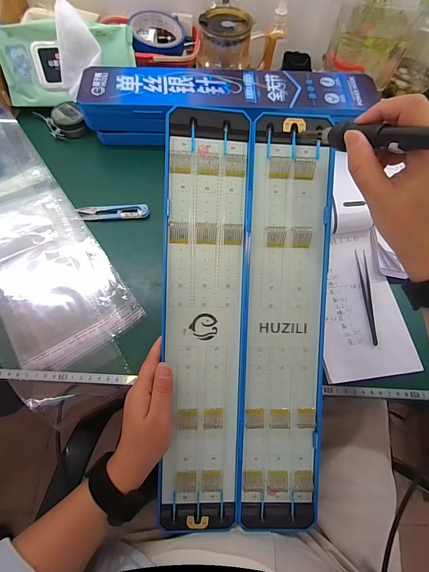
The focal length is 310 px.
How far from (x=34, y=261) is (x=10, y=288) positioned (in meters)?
0.045

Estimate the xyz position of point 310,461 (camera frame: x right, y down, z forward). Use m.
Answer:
(0.109, 0.199, 0.347)

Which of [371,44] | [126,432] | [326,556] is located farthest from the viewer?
[371,44]

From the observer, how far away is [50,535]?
0.287 meters

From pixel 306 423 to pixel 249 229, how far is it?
0.224 m

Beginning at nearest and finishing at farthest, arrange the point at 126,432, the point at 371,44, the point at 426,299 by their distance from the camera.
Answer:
the point at 426,299
the point at 126,432
the point at 371,44

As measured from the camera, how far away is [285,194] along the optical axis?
33.0cm

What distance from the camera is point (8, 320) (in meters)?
0.365

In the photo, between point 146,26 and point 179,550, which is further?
point 146,26

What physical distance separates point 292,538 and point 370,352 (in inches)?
9.03

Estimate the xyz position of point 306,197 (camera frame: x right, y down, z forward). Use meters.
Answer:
(0.100, -0.095, 0.332)

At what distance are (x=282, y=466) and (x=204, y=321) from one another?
0.187 metres

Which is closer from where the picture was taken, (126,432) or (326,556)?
(126,432)

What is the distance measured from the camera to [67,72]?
1.572 ft

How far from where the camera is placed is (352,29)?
0.531 m

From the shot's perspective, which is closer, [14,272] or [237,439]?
[237,439]

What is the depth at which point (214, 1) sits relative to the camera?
0.502 m

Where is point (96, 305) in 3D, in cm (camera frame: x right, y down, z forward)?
(-14.6, 2.4, 37.7)

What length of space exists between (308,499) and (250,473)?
7.3cm

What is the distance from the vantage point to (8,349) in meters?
0.352

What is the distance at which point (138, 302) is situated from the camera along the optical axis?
1.232ft

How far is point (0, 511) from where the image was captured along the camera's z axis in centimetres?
83.5

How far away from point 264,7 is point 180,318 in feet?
1.801
